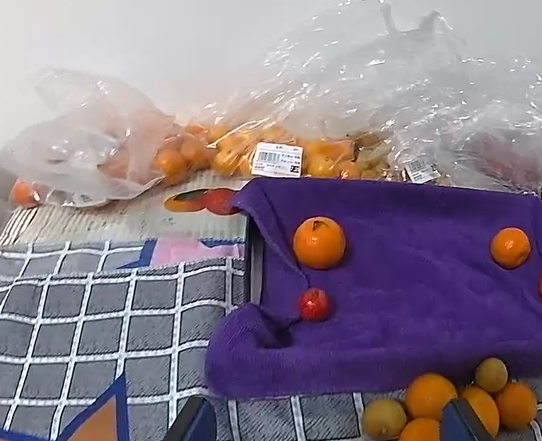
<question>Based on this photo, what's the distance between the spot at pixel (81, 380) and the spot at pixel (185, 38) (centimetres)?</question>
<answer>38.9 centimetres</answer>
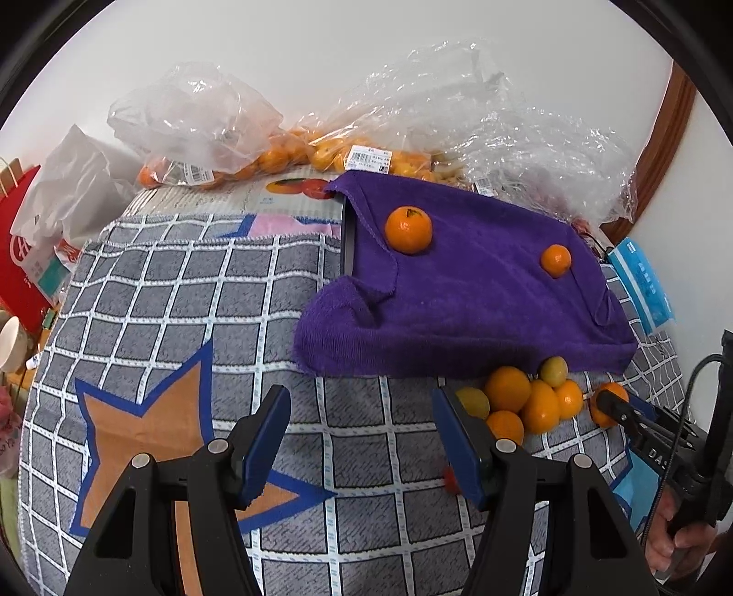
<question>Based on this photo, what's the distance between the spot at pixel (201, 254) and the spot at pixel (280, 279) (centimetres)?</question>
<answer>8.5 centimetres</answer>
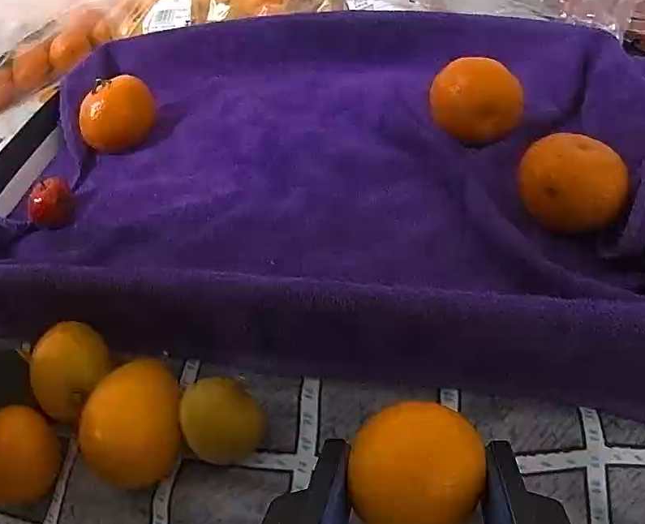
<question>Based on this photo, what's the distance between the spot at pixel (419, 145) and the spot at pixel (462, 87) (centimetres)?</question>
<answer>3.2 centimetres</answer>
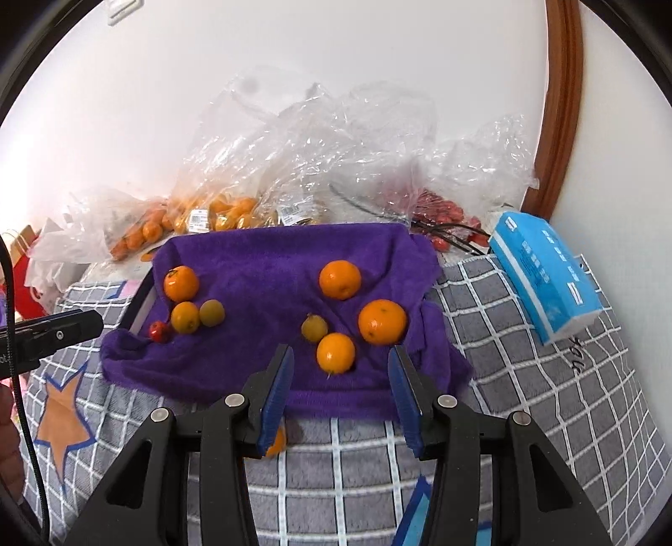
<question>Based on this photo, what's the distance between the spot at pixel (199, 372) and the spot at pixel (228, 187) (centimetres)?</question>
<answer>27.4 centimetres</answer>
